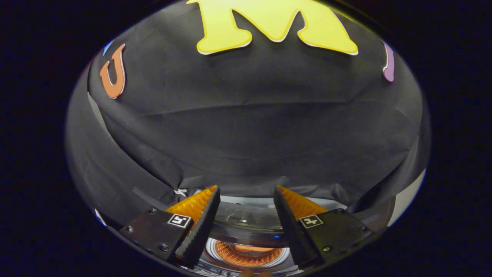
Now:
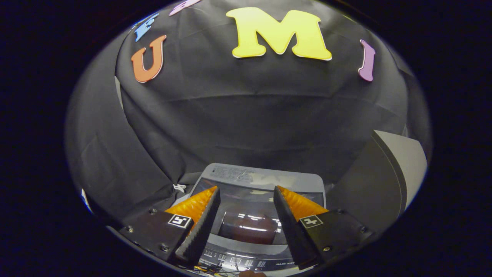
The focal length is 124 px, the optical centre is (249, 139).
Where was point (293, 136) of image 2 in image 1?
[297, 147]
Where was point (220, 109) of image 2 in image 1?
[203, 123]
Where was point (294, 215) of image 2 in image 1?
on the gripper
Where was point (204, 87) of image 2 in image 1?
[176, 99]
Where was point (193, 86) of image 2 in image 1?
[163, 98]
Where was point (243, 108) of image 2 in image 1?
[231, 120]
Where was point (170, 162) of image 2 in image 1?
[167, 171]
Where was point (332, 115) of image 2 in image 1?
[346, 124]
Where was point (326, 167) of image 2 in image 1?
[332, 170]
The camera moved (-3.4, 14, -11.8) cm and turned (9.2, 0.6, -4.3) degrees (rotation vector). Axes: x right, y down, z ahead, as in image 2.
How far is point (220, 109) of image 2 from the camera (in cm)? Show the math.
In image 1: (203, 123)
Lens distortion: too large to triangulate
Depth by eye: about 52.3 cm
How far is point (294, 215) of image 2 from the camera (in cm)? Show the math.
In image 1: it moves with the camera, so can't triangulate
Depth by eye: about 8.1 cm
